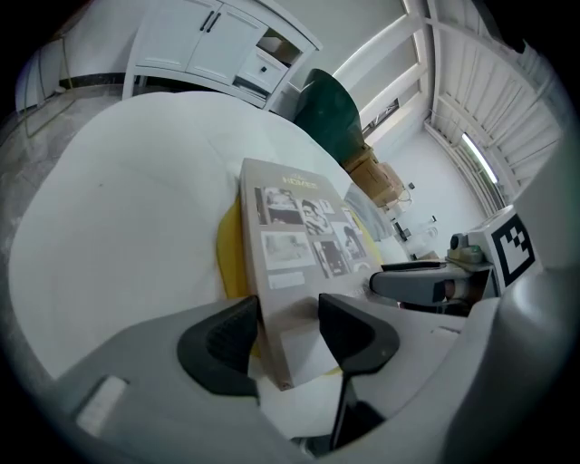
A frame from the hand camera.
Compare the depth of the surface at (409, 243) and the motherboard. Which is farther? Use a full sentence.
I can't see the motherboard here.
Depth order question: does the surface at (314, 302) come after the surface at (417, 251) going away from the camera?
Nope
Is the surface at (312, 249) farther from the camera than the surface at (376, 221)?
Nope
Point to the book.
(304, 236)
